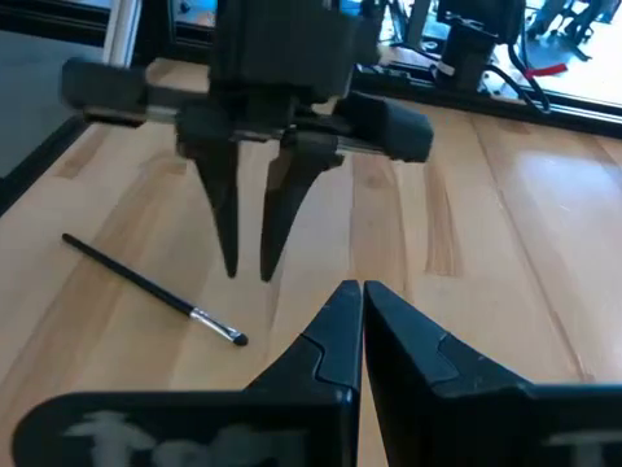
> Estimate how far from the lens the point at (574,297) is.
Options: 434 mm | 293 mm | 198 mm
293 mm
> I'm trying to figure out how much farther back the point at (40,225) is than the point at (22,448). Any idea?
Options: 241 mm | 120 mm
241 mm
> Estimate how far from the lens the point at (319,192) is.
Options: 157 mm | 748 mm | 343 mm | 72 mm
343 mm
